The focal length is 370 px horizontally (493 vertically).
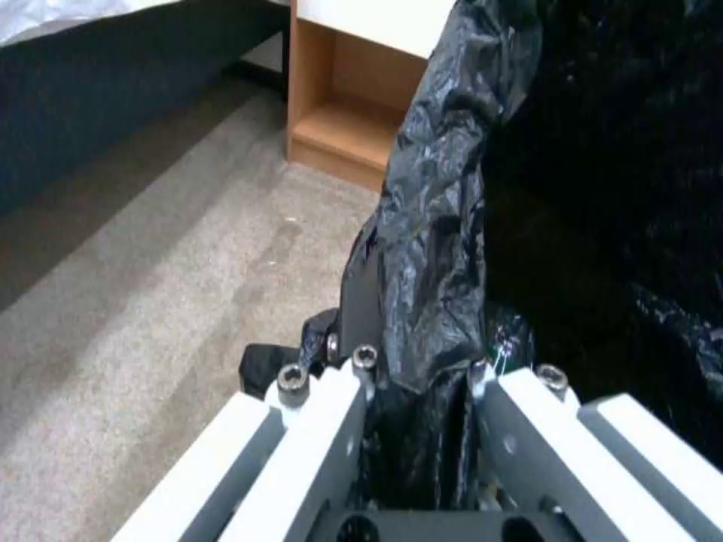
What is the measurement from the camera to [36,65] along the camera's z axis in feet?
1.383

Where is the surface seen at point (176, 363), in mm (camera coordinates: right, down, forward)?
(-288, 110, 571)

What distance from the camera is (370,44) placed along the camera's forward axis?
108.0 cm

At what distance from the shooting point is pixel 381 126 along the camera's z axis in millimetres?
1058

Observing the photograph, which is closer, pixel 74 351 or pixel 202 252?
pixel 74 351

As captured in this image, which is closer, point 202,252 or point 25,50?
point 25,50

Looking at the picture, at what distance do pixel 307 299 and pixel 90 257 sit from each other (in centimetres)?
40.0

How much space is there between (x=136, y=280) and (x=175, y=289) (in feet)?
0.228

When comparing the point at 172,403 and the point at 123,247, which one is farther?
the point at 123,247

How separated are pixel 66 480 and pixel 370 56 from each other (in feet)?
3.312

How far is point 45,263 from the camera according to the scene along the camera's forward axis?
0.645 metres

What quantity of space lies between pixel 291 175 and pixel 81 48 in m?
0.513

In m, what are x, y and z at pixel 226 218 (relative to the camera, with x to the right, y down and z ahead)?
(-0.294, -0.082, 0.800)

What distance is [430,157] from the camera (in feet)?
0.416

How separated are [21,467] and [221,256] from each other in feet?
1.220

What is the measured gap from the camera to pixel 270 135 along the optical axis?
41.26 inches

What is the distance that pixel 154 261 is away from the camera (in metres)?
0.690

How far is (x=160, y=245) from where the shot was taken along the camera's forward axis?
0.717 m

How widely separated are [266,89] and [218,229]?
0.608 metres

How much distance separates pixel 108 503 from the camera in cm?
44.4

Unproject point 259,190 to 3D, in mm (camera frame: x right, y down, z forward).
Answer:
(-244, -141, 882)

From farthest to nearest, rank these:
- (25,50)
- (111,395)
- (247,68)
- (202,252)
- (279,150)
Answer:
(247,68) → (279,150) → (202,252) → (111,395) → (25,50)

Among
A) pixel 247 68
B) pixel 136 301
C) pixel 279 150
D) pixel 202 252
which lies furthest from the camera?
pixel 247 68
